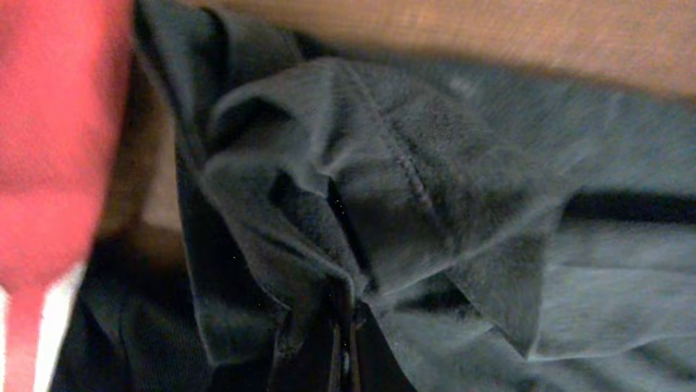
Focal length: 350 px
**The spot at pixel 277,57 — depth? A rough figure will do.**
0.12 metres

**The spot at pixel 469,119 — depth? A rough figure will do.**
0.14 metres

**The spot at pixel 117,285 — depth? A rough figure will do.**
0.12 metres

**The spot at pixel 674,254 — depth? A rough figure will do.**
0.16 metres

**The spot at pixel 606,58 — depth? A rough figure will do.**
0.14 metres

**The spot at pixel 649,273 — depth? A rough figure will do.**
0.16 metres

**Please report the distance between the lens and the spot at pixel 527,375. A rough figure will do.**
0.16 metres

